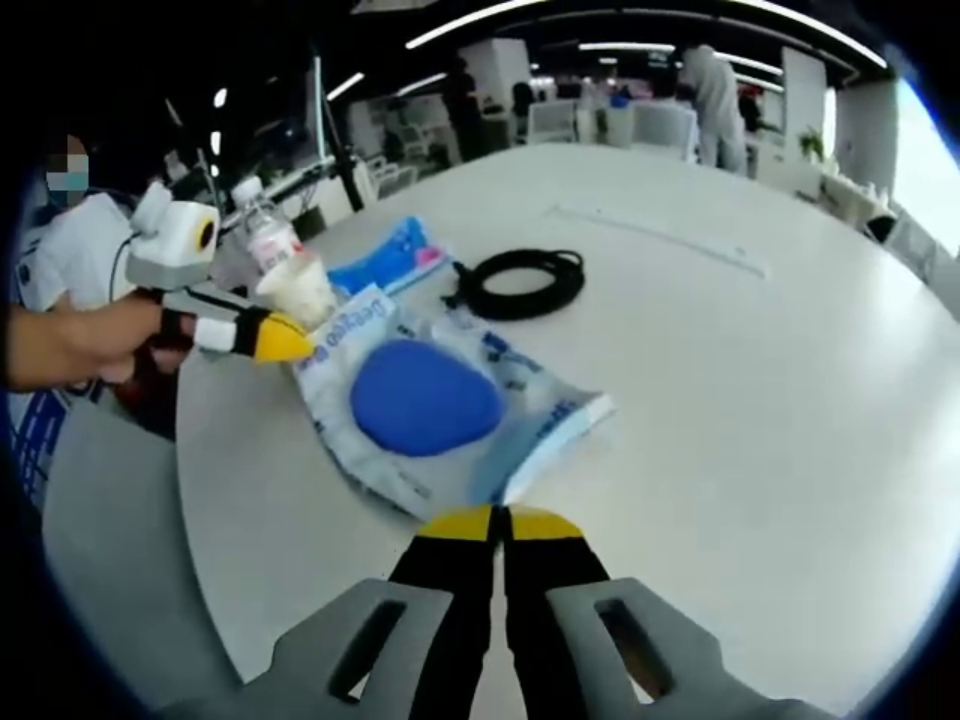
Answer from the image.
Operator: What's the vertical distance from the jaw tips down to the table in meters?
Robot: 0.027
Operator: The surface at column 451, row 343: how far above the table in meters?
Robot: 0.016
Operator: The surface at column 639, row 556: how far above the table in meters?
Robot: 0.000
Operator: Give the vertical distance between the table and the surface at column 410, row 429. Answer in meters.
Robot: 0.016
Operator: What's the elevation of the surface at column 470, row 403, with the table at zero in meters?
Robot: 0.017
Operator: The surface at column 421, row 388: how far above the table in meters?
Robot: 0.018
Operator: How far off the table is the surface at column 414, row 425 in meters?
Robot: 0.016
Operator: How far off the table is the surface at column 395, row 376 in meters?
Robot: 0.019
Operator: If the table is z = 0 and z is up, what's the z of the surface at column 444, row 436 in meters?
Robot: 0.016
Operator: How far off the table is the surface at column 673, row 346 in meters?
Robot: 0.000
